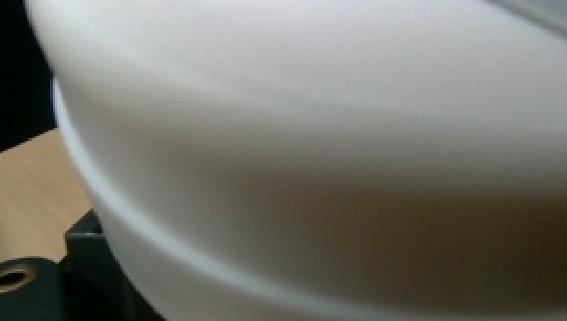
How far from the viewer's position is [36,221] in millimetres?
366

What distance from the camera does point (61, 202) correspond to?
380 millimetres

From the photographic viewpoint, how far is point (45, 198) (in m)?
0.39

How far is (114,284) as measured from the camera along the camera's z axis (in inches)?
2.94

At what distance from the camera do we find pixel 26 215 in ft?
1.22
